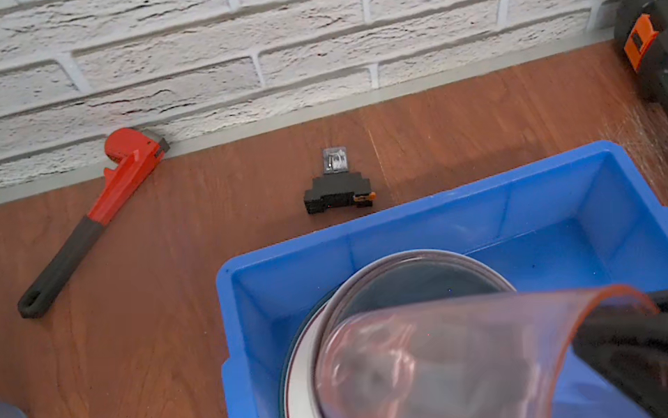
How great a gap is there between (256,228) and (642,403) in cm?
43.3

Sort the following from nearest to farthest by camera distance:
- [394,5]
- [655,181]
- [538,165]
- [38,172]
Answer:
[538,165] → [655,181] → [394,5] → [38,172]

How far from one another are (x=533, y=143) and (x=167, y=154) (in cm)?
43.8

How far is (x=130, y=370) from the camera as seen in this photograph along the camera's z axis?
1.527 feet

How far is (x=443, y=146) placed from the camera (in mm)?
554

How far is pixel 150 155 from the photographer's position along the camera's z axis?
1.922ft

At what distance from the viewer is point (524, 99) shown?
0.574 m

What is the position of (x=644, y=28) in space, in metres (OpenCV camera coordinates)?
(0.359, -0.194, 0.523)

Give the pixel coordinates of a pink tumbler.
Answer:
(448, 396)

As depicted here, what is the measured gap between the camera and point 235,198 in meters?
0.557

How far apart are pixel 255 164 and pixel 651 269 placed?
1.407 ft

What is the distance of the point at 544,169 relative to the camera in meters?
0.397

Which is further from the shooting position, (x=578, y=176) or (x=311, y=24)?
(x=311, y=24)

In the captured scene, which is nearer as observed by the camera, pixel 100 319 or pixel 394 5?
pixel 100 319

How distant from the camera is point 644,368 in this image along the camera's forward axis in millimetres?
147

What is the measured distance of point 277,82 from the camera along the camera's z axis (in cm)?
61.2

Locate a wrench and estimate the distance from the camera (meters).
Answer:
(100, 215), 0.553 meters

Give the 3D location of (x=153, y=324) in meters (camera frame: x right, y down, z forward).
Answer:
(-0.173, 0.110, 0.487)
